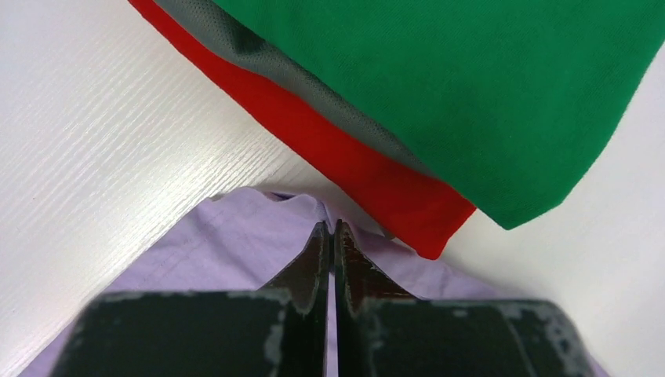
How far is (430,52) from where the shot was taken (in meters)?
0.110

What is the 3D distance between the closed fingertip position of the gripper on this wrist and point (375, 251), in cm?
6.1

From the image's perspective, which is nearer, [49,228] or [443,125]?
[443,125]

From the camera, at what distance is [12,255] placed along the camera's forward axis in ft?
0.669

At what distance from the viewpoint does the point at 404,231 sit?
172 mm

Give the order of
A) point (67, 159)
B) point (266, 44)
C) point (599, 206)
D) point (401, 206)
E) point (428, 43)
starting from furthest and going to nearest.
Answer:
point (599, 206)
point (67, 159)
point (401, 206)
point (266, 44)
point (428, 43)

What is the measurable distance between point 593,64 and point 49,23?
0.270 m

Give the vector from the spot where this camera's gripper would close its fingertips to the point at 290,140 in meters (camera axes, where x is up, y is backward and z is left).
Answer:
(0.043, -0.018, 0.021)

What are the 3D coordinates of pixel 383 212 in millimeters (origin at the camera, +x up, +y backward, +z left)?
(-11, -172, -23)

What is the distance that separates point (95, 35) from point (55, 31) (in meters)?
0.022

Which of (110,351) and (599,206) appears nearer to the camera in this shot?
(110,351)

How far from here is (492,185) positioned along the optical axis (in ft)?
0.385

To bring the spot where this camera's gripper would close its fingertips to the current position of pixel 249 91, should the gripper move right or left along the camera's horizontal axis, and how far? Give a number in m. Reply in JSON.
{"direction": "left", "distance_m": 0.040}

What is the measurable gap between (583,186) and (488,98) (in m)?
0.161

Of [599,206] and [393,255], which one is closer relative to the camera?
[393,255]

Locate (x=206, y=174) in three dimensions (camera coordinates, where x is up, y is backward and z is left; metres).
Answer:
(0.009, -0.207, 0.080)

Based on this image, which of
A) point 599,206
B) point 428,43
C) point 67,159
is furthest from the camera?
point 599,206

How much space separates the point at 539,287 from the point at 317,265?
0.646 ft

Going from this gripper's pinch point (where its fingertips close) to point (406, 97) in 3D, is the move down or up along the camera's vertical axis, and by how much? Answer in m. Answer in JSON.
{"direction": "up", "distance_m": 0.049}

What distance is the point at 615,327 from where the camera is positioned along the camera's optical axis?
0.232m

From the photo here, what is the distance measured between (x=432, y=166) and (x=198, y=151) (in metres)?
0.146

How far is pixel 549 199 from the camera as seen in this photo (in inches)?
4.51

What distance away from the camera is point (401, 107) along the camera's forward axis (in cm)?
11.4

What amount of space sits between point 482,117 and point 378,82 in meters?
0.036

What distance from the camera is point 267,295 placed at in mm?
36

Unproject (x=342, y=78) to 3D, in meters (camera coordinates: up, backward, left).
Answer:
(0.038, -0.115, -0.001)

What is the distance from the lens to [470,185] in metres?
0.121
